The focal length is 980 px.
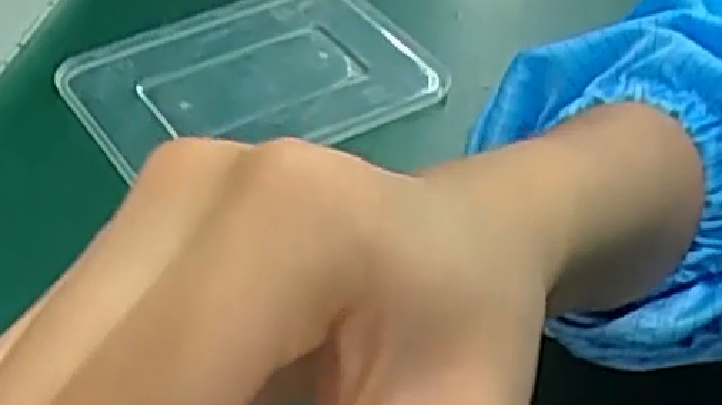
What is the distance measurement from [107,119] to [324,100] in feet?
0.339

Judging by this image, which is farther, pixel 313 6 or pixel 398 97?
pixel 313 6

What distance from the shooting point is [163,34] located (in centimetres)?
49.5

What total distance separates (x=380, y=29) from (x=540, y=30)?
0.831 feet

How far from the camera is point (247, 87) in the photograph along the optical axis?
478 mm

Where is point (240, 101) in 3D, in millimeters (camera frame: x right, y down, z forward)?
(-58, -49, 474)

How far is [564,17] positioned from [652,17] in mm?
431

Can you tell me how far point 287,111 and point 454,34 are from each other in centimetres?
26.6

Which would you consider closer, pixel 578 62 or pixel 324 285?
pixel 324 285

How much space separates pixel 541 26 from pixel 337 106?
31.5cm

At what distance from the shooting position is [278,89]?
480 mm

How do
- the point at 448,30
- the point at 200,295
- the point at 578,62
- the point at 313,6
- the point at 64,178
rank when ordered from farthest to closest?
the point at 448,30, the point at 313,6, the point at 64,178, the point at 578,62, the point at 200,295

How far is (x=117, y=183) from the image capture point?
426 mm

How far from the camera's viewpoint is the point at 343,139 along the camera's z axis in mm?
459

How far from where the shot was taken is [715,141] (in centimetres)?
30.2

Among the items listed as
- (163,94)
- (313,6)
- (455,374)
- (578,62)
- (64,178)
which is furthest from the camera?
(313,6)

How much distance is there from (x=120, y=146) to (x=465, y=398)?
32.0 centimetres

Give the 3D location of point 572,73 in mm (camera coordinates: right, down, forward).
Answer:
(70, -43, 339)

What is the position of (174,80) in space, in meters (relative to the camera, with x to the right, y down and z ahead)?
(-0.090, -0.059, 0.473)

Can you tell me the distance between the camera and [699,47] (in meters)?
0.310

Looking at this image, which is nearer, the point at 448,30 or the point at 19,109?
the point at 19,109

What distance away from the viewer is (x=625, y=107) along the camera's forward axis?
0.298m

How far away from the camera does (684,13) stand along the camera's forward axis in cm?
32.5
